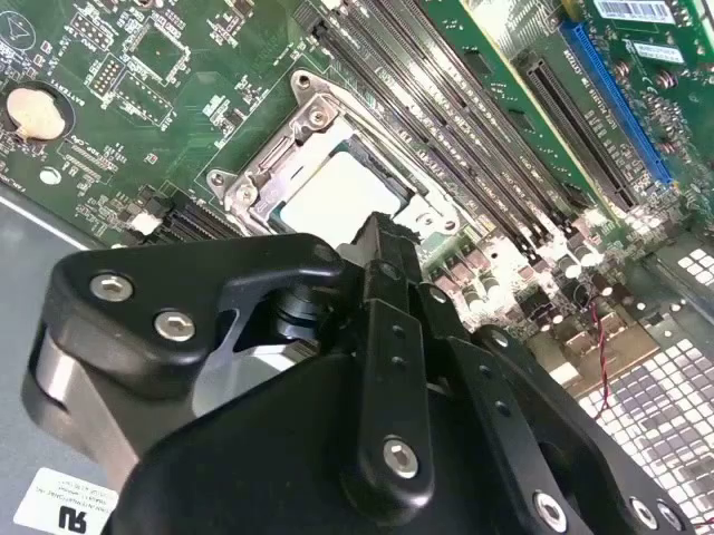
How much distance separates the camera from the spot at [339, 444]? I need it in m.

0.068

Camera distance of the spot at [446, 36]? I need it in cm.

16.1

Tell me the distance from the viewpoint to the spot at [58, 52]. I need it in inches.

6.4

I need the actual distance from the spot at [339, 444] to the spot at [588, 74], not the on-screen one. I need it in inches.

7.2

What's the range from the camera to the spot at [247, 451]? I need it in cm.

6.1

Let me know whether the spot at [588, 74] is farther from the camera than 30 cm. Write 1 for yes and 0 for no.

0

